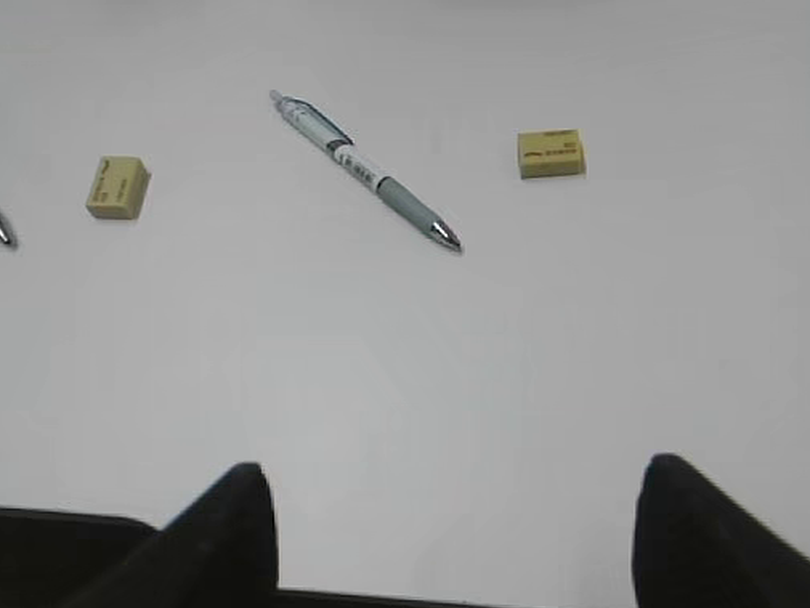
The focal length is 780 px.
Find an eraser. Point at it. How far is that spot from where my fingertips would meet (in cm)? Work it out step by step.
Where the fingertips would meet: pixel (456, 520), depth: about 12.1 cm
Eraser: pixel (121, 177), depth: about 40.9 cm
Ahead = object depth - fingertip depth = 40.9 - 12.1 = 28.8 cm
Right of the fingertips: about -17.6 cm
Down from the fingertips: about -11.7 cm
Distance = sqrt(ahead^2 + right^2 + down^2) = sqrt(28.8^2 + (-17.6)^2 + (-11.7)^2) = 35.7 cm
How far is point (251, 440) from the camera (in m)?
0.352
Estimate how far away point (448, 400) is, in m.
0.356
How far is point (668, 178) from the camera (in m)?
0.407
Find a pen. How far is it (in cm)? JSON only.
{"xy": [299, 113], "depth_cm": 42.8}
